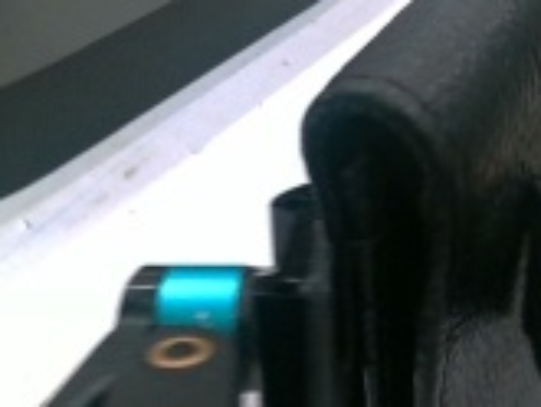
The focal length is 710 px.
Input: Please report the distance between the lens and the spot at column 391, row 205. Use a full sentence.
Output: The z-distance from the camera to the spot at column 391, row 205 is 8.1 centimetres.
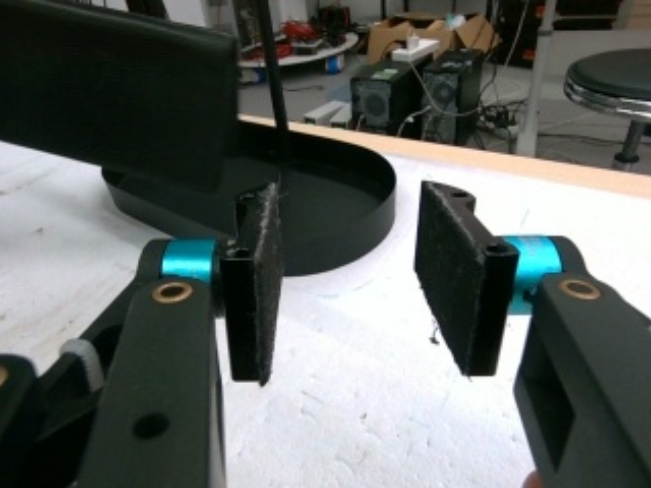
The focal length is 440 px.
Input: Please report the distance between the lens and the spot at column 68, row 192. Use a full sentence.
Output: The z-distance from the camera to the spot at column 68, row 192 is 44.5 centimetres.
